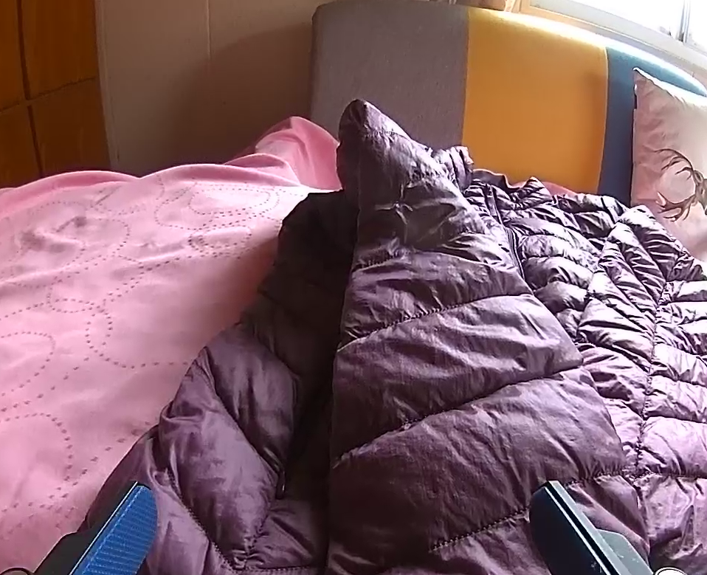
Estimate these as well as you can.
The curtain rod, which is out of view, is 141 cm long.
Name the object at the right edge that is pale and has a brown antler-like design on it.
A pillow.
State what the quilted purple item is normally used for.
Keeping a person warm.
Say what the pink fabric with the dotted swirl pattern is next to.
The pink fabric is next to a dark purple quilted jacket.
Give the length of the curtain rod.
The curtain rod is 141 cm long.
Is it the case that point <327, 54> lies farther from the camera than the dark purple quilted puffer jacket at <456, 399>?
yes
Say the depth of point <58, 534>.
176 millimetres
